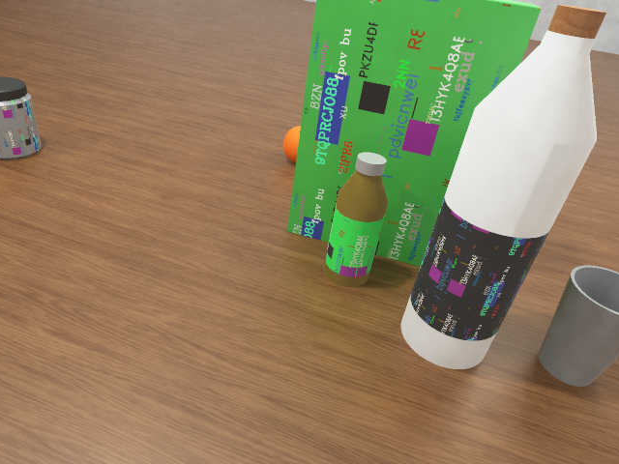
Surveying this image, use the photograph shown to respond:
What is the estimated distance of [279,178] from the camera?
72.1cm

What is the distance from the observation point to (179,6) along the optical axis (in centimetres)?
216.0

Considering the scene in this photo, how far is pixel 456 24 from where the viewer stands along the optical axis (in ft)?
1.374

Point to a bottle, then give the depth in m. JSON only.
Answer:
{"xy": [357, 222], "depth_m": 0.463}

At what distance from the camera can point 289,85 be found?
1.201 meters

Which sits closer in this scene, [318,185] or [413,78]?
[413,78]

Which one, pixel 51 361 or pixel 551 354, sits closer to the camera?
pixel 51 361

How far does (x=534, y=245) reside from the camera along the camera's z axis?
0.354 m

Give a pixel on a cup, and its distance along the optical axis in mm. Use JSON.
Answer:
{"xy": [594, 326], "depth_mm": 388}

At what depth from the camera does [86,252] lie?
49.8 centimetres

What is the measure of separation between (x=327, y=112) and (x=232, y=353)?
0.913 feet

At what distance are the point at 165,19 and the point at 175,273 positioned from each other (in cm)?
166.8

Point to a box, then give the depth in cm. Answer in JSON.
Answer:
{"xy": [397, 104], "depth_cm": 47.0}

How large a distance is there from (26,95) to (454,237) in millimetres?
643

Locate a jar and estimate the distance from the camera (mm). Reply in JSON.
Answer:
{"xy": [3, 117], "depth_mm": 616}

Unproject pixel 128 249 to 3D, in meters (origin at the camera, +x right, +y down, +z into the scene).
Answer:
(-0.214, 0.021, 0.513)

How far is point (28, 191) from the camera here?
58.8cm

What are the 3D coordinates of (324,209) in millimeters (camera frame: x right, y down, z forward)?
(19, -29, 558)

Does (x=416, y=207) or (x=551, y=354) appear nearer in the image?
(x=551, y=354)

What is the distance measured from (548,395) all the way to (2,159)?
77.1 centimetres

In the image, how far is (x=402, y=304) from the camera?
497 mm
